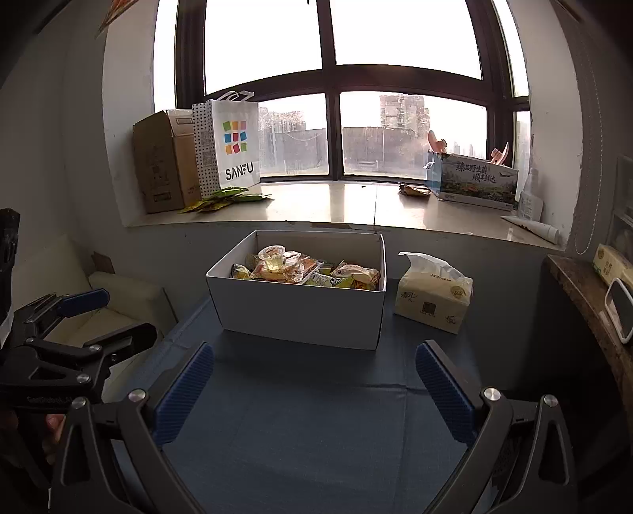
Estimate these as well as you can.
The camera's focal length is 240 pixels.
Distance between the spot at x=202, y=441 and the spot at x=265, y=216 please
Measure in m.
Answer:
about 0.523 meters
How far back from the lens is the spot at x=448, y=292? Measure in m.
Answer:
about 0.369 meters
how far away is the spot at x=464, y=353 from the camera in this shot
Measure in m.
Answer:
about 0.344 meters
